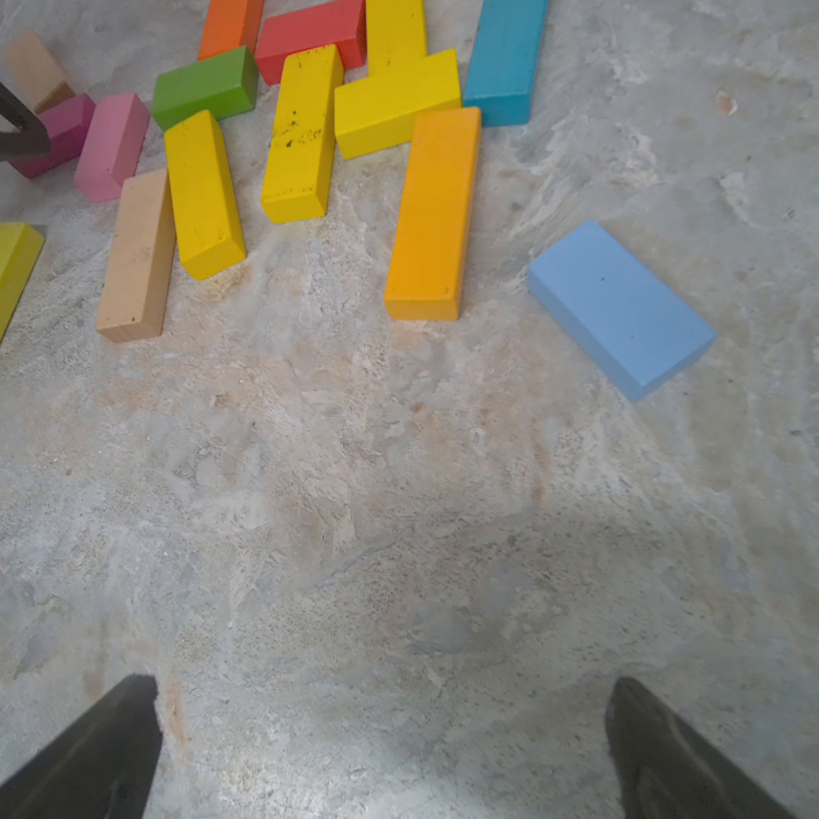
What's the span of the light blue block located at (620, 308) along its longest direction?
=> 2.4 inches.
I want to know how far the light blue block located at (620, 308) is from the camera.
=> About 6.3 inches from the camera.
